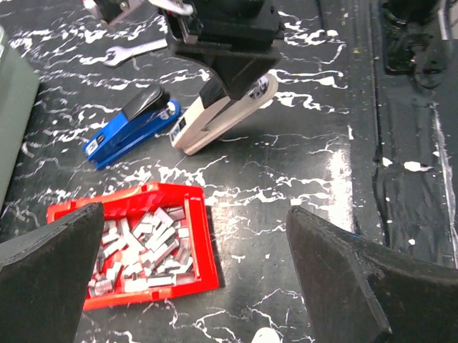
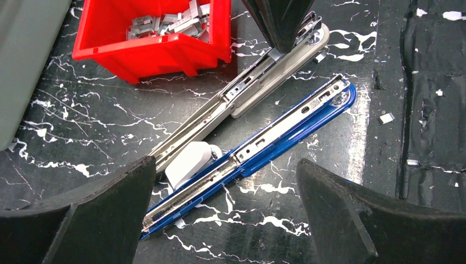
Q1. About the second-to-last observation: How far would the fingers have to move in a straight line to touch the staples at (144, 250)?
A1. 0.268 m

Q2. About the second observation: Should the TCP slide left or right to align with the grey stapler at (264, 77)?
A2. Right

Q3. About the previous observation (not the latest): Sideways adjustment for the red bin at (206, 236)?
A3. Right: 0.012 m

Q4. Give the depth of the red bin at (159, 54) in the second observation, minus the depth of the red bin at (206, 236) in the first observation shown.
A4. -0.093 m

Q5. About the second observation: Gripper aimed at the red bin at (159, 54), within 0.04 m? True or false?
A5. False

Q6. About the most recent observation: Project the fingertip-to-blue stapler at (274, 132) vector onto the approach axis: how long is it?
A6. 0.074 m

